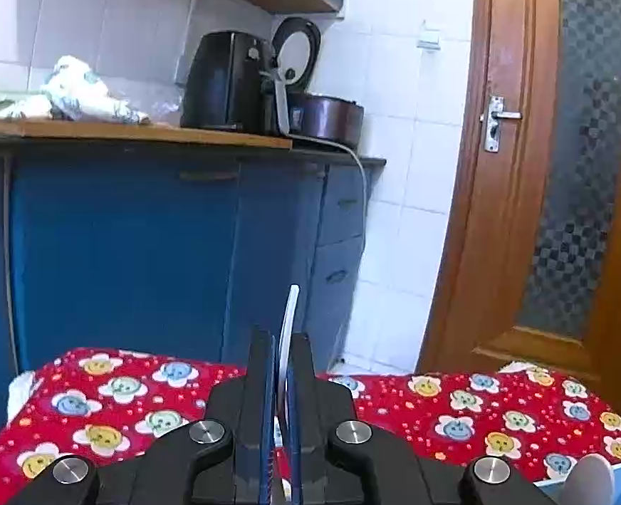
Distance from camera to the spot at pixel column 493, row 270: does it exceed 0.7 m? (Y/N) Y
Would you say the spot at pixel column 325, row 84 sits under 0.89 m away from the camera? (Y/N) N
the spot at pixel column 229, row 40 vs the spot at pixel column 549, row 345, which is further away spot at pixel column 549, row 345
